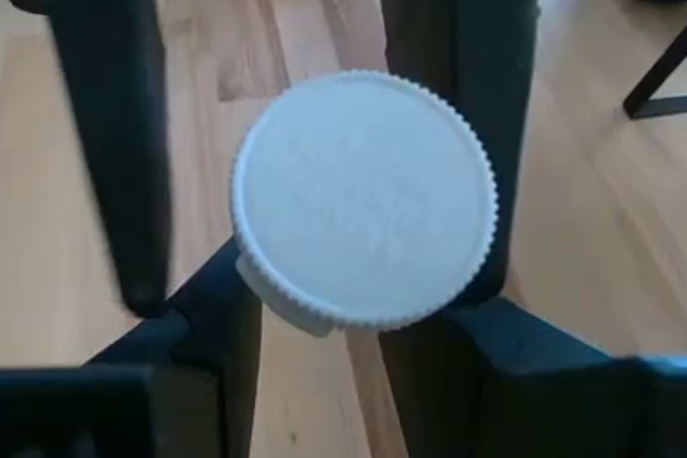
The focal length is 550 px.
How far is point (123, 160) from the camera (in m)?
0.07
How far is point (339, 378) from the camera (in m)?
0.24
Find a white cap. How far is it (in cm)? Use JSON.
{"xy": [364, 201], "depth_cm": 6.0}
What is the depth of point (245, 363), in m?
0.08
